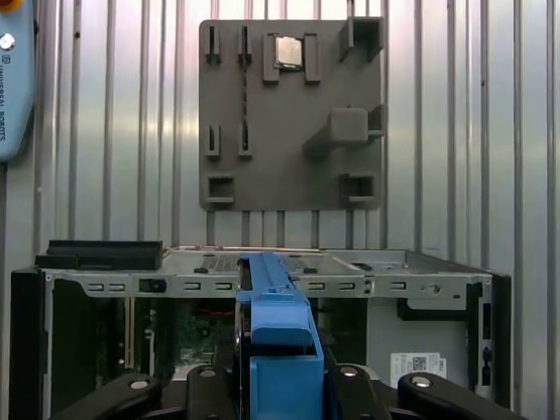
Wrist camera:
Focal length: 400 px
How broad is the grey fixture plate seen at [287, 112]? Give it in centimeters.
20.3

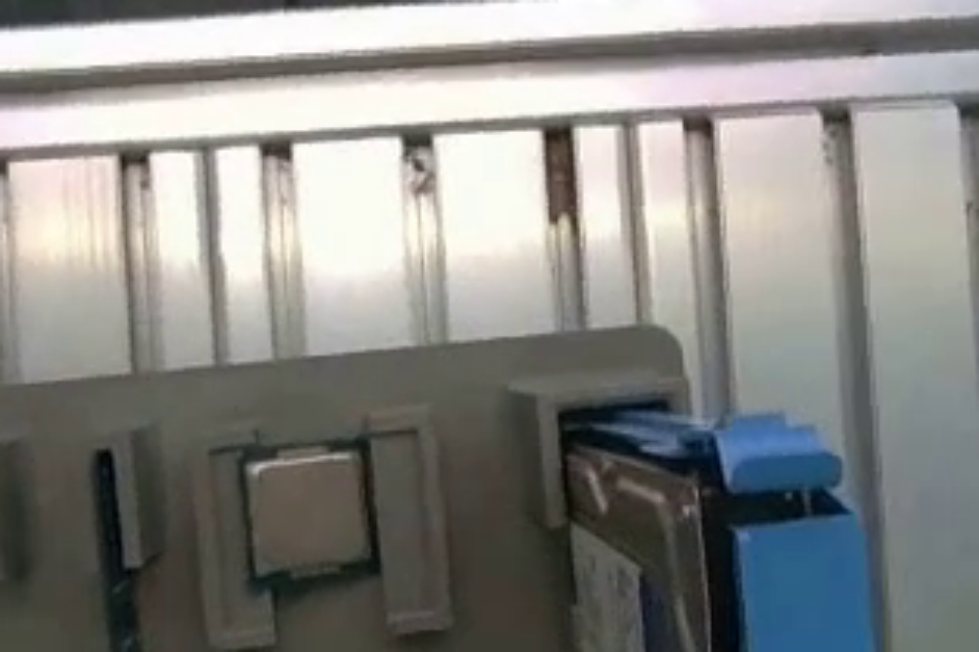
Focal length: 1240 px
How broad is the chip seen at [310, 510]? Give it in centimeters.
3.3

